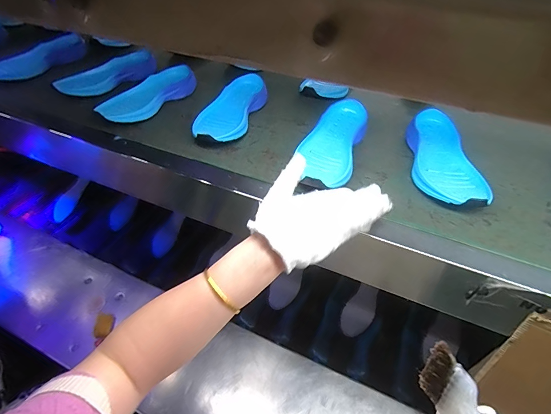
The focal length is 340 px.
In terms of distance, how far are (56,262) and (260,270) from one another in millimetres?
833

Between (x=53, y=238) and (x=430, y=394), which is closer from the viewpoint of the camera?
(x=430, y=394)

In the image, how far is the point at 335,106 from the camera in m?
0.60

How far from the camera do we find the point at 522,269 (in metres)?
0.39

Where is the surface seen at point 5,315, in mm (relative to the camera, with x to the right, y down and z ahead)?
(-680, 274, 845)

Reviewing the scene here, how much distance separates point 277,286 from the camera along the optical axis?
0.90 m

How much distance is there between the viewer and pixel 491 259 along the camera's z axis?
39.6 centimetres

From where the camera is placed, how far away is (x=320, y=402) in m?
0.66

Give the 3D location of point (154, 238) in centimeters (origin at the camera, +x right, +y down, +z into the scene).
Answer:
(-37.1, 9.5, 102.4)

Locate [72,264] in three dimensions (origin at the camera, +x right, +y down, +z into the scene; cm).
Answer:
(-55.7, 15.7, 91.9)

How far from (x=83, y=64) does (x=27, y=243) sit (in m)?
0.58

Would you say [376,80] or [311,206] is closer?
[376,80]

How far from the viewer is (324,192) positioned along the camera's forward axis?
443 millimetres

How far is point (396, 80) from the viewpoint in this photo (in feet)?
0.66

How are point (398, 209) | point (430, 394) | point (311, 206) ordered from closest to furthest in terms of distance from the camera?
point (430, 394)
point (311, 206)
point (398, 209)

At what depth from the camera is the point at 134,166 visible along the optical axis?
1010 millimetres

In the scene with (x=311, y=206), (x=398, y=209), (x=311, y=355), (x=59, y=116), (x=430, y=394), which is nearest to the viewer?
(x=430, y=394)

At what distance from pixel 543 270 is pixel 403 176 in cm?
21.3

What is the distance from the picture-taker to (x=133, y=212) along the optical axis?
1.09 m

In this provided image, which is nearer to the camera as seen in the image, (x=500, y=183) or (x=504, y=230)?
(x=504, y=230)

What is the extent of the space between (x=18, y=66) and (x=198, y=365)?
827mm

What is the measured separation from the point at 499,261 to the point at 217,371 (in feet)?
1.88

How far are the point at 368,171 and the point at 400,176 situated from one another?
5.1cm
